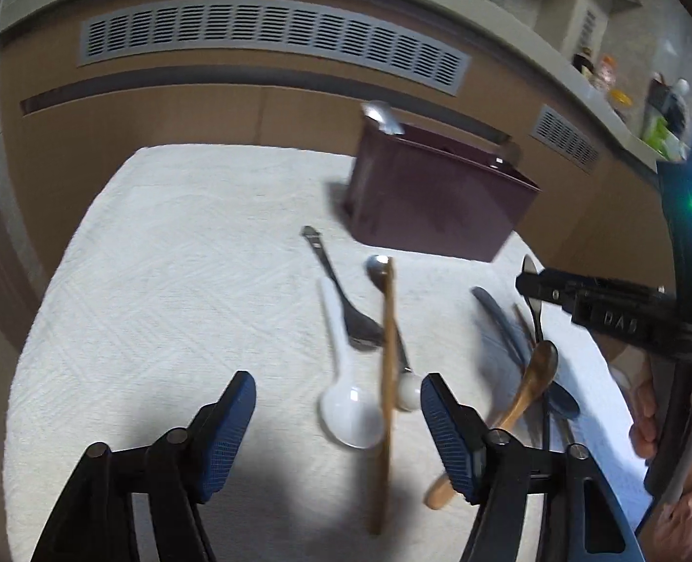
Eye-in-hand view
How much farther from the viewer is pixel (273, 178) than pixel (419, 356)?
(A) 6.8 cm
(B) 12.8 cm
-> (B)
From the camera's point of view, is pixel (158, 133) or pixel (127, 310) farther away?
(A) pixel (158, 133)
(B) pixel (127, 310)
-> (A)
distance from camera to pixel (360, 113)?
(A) 40.0 cm
(B) 12.9 cm
(C) 18.8 cm
(D) 27.4 cm
-> (A)
please estimate depth for pixel (213, 448)
(A) 2.2 cm
(B) 6.6 cm
(C) 3.8 cm
-> (B)
